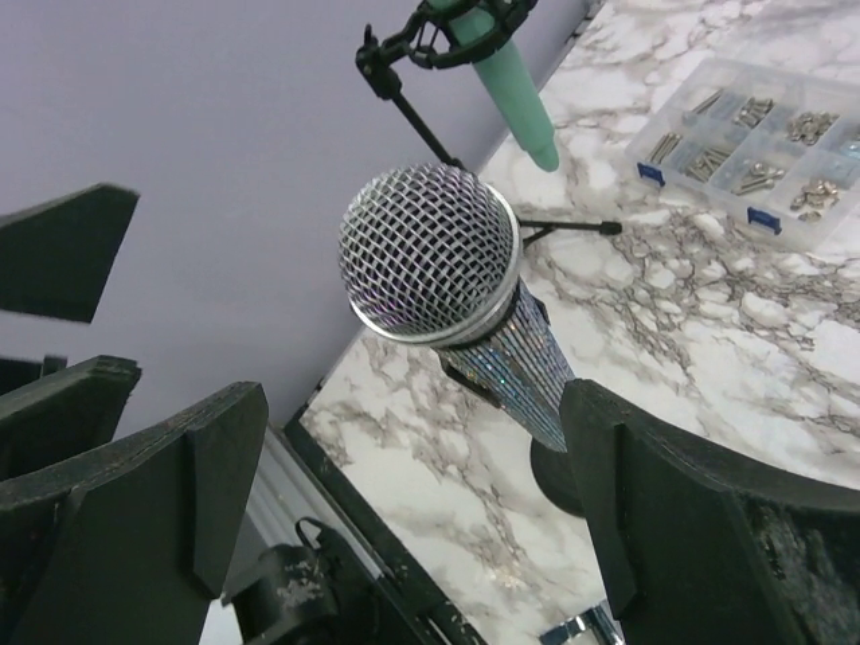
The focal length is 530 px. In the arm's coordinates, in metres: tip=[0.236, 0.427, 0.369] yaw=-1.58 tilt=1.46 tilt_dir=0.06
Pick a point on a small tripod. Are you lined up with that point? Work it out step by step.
Small tripod: at (374, 59)
Where the gripper would land if it went straight down: (663, 558)
Error right in the picture ≈ -0.074 m
Error up in the picture ≈ 0.306 m
Picture right, in the arm's axes = (cos(yaw), sin(yaw)) = (cos(-1.58), sin(-1.58)) = (-0.009, -1.000)
Picture up, in the arm's axes = (-sin(yaw), cos(yaw)) = (1.000, -0.009)
Move = error right × picture right + error up × picture up = -0.074 × (-0.009, -1.000) + 0.306 × (1.000, -0.009) = (0.307, 0.071) m
New position = tip + move = (0.236, 0.427) + (0.307, 0.071) = (0.543, 0.498) m
Length of the move = √(0.307² + 0.071²) = 0.315 m
Lined up (within 0.02 m)? 0.315 ≥ 0.02, so no
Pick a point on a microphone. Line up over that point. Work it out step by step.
Microphone: at (503, 73)
Where the gripper would land if it went straight down: (663, 558)
Error right in the picture ≈ 0.005 m, ignoring height (the point only appears left of the landing spot because of the viewpoint)
Error up in the picture ≈ 0.294 m
Picture right, in the arm's axes = (cos(yaw), sin(yaw)) = (cos(-1.58), sin(-1.58)) = (-0.009, -1.000)
Picture up, in the arm's axes = (-sin(yaw), cos(yaw)) = (1.000, -0.009)
Move = error right × picture right + error up × picture up = 0.005 × (-0.009, -1.000) + 0.294 × (1.000, -0.009) = (0.294, -0.008) m
New position = tip + move = (0.236, 0.427) + (0.294, -0.008) = (0.530, 0.419) m
Length of the move = √(0.294² + (-0.008)²) = 0.294 m
Lined up before moving (within 0.02 m)? 0.294 ≥ 0.02, so no
